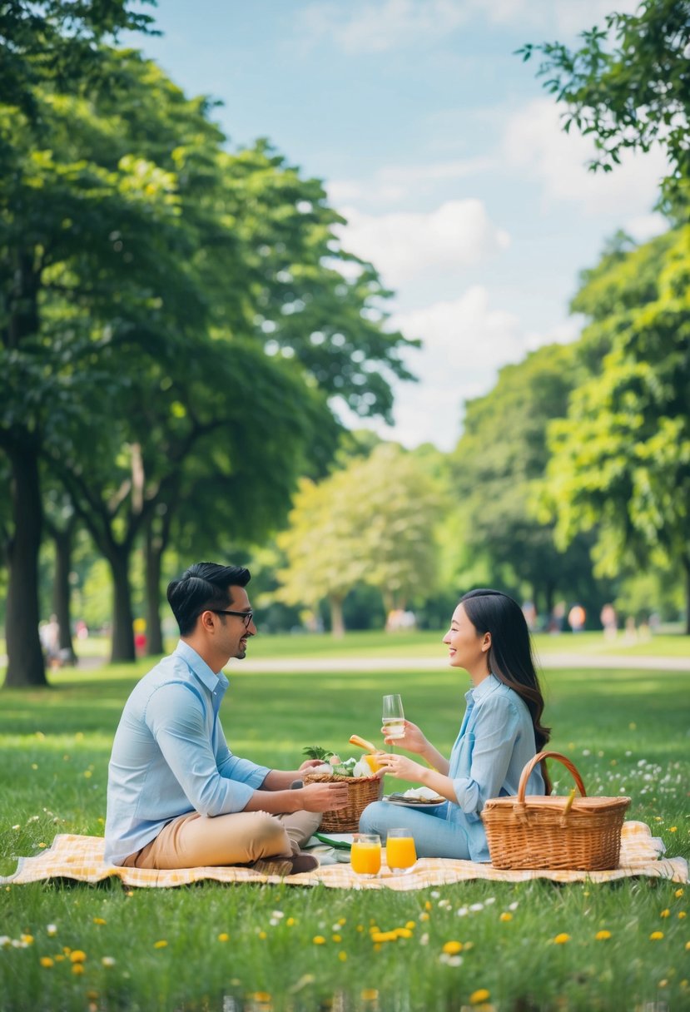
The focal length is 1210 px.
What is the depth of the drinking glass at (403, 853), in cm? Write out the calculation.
Opposite edges: (400, 828), (400, 873)
Real size ≈ 22.1 cm
Size in the image = 873 − 828 = 45 px
Distance = focal length × real size ÷ size in the image = 1210 × 22.1 ÷ 45 = 594.2 cm
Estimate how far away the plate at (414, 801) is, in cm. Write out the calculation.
Opposite edges: (384, 799), (442, 804)
Real size ≈ 32.4 cm
Size in the image = √((442 − 384)² + (804 − 799)²) = 58 px
Distance = focal length × real size ÷ size in the image = 1210 × 32.4 ÷ 58 = 675.9 cm
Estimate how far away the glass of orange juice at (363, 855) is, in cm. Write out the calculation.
Opposite edges: (365, 833), (365, 876)
Real size ≈ 20.9 cm
Size in the image = 876 − 833 = 43 px
Distance = focal length × real size ÷ size in the image = 1210 × 20.9 ÷ 43 = 588.1 cm
